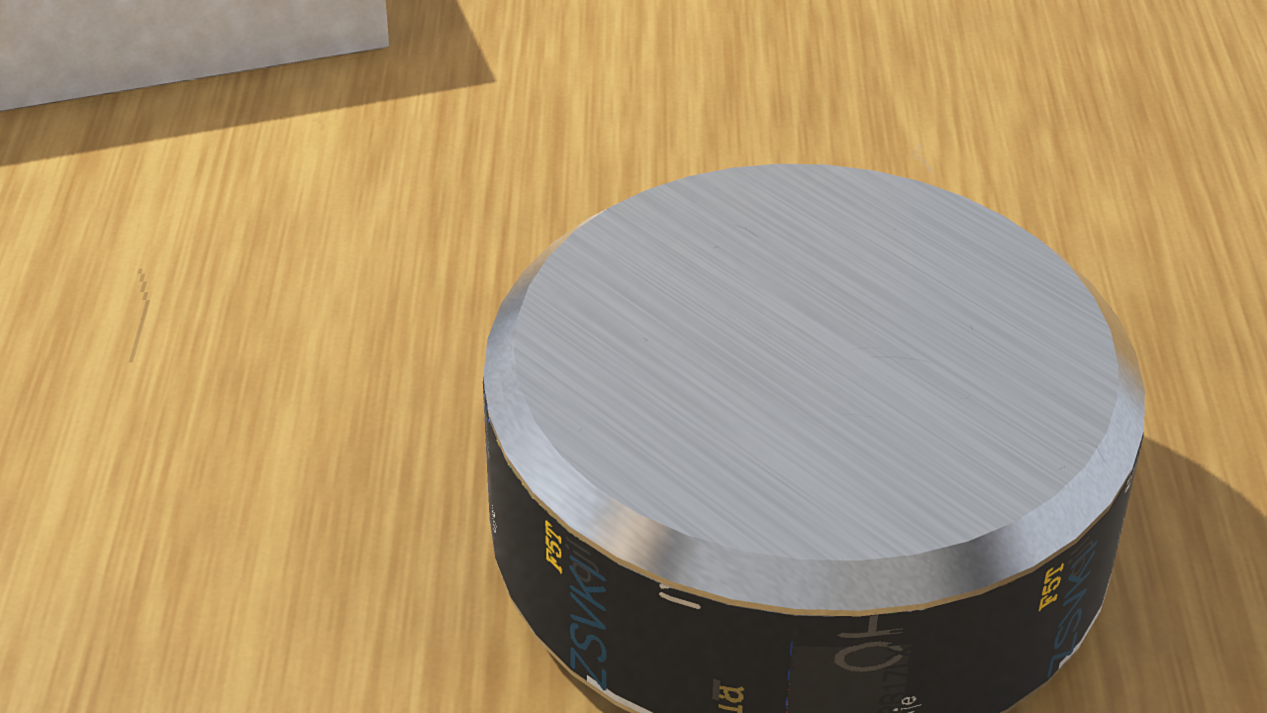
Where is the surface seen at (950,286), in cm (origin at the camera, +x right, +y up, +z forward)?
(4.2, 0.9, 28.0)

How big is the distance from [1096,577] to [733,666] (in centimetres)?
4.9

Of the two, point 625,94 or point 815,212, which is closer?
point 815,212

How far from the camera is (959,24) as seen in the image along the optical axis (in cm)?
39.4

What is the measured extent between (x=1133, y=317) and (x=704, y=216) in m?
0.080

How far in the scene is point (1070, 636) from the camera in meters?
0.268

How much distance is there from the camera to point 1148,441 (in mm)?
310

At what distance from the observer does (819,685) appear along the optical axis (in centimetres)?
25.1

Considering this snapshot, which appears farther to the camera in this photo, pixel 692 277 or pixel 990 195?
pixel 990 195

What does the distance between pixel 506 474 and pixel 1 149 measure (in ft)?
0.469

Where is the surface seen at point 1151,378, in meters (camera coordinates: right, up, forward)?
(0.078, -0.003, 0.320)

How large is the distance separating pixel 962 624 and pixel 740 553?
0.092 feet

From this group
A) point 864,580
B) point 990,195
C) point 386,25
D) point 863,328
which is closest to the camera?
point 864,580

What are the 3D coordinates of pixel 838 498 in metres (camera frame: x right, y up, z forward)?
(0.024, -0.017, 0.251)

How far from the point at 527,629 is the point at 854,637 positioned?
53mm

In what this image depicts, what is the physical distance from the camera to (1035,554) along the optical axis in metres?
0.249

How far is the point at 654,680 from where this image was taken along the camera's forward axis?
0.849 ft

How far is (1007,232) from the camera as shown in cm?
28.9

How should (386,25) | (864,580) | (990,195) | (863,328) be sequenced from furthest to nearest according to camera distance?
(386,25), (990,195), (863,328), (864,580)

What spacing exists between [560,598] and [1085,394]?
7.0 centimetres

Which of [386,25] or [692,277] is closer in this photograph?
[692,277]

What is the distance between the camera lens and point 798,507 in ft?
0.818

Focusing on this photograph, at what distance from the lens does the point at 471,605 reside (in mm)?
284
